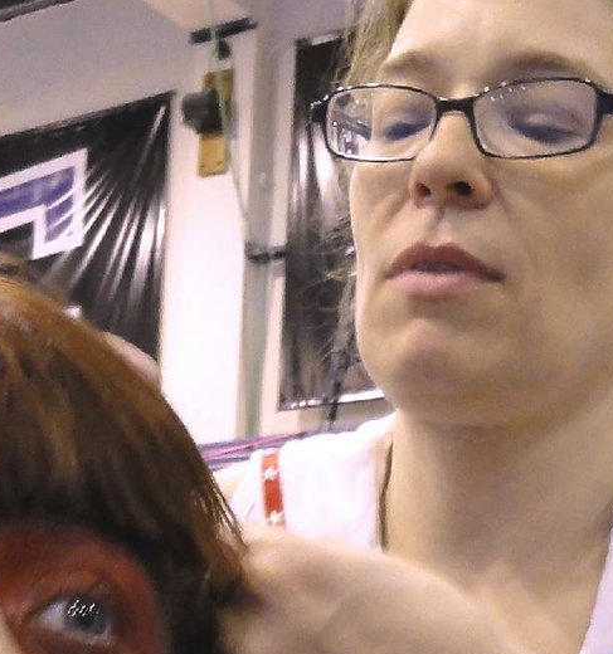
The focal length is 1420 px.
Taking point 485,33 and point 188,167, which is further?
point 188,167

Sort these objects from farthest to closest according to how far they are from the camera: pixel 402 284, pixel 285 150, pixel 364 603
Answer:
pixel 285 150, pixel 402 284, pixel 364 603

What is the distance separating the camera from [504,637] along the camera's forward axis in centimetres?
56

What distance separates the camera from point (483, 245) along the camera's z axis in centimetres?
82

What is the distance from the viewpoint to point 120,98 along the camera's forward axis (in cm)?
397

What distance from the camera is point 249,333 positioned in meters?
3.50

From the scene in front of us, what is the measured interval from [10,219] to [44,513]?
3626 millimetres

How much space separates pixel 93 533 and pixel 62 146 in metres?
3.56

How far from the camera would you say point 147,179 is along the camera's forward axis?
148 inches

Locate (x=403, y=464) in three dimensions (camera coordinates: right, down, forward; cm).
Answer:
(6, 9, 95)

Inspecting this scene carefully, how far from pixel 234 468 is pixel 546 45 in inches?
14.8

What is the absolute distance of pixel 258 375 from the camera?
3.46m

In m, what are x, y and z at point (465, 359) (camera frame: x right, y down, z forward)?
(0.09, 0.02, 0.81)

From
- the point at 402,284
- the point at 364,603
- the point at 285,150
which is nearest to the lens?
the point at 364,603

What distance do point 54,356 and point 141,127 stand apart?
10.9 feet

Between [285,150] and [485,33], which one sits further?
[285,150]

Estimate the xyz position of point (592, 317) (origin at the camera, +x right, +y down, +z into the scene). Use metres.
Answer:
(0.17, -0.01, 0.84)

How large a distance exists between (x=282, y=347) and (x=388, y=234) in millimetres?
2517

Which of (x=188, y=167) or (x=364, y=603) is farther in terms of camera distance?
(x=188, y=167)

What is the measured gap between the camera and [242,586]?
0.54m

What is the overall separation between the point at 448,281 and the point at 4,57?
12.3ft

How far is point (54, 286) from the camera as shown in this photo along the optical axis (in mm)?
647

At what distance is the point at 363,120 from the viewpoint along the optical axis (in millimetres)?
994
